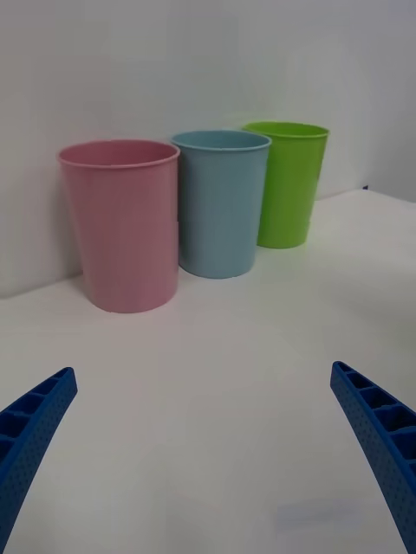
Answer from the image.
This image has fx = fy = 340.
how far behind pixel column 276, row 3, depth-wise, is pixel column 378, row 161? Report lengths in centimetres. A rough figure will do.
45
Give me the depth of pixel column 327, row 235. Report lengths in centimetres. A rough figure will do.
78
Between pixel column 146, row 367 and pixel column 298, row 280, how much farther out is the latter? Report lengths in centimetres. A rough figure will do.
18
